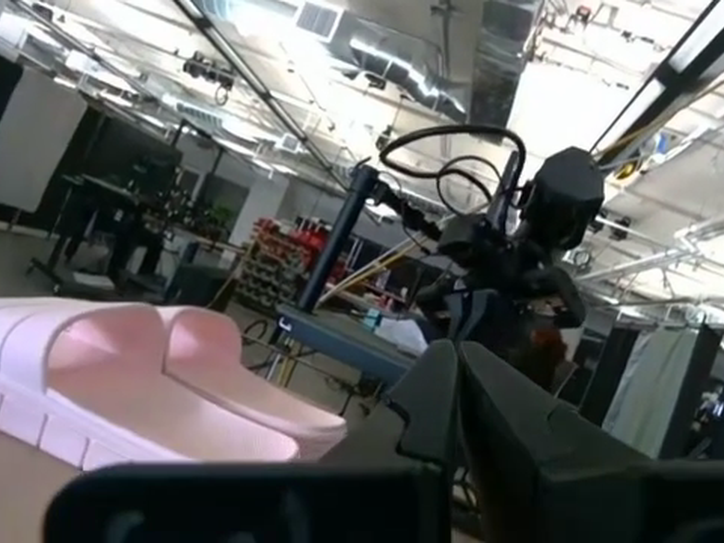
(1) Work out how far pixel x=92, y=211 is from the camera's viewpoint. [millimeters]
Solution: It's roughly 3702 millimeters from the lens.
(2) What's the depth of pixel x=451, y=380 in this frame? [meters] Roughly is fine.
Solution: The camera is 0.08 meters from pixel x=451, y=380.
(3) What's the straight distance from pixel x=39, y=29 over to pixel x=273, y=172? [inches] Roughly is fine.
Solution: My estimate is 83 inches.
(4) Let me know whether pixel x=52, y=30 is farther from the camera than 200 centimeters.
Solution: Yes
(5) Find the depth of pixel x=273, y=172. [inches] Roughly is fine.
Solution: Close to 161 inches.
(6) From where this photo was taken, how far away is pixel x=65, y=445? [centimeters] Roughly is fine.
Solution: Roughly 25 centimeters from the viewpoint.
